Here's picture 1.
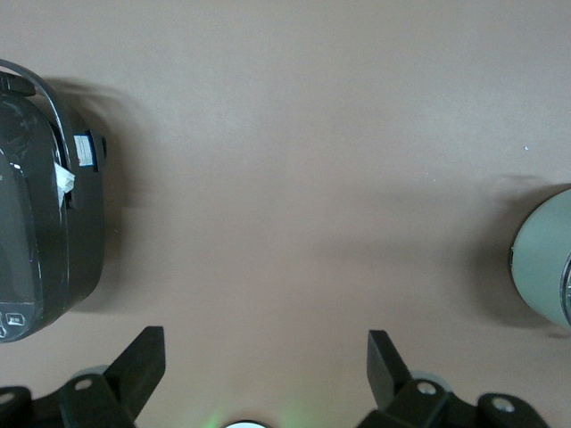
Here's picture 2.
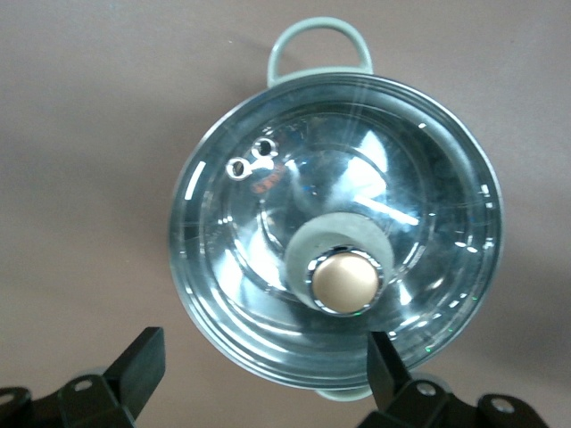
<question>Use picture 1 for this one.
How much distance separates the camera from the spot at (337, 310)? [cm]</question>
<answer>64.7 cm.</answer>
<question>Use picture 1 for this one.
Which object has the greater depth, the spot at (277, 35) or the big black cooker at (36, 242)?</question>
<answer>The spot at (277, 35).</answer>
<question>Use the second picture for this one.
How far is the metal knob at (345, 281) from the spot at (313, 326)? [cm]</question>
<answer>12.3 cm.</answer>
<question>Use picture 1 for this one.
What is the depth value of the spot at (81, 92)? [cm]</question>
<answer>57.7 cm.</answer>
